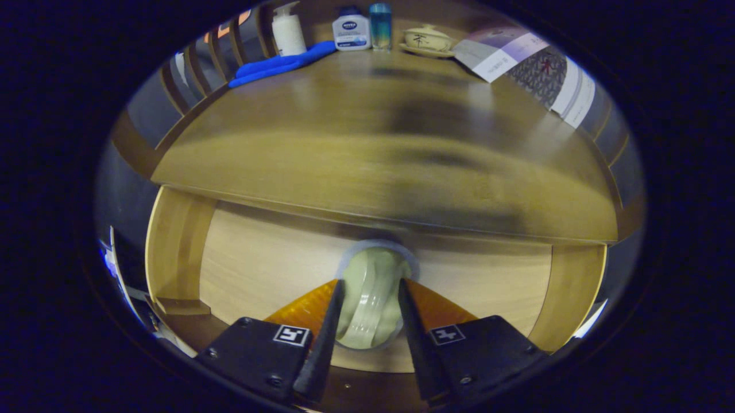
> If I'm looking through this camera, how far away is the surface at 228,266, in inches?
6.5in
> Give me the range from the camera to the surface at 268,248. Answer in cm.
17.5cm
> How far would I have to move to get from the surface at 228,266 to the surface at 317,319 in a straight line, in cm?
17.7cm
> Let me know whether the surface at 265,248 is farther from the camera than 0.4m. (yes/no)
no
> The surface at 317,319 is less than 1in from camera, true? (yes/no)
no
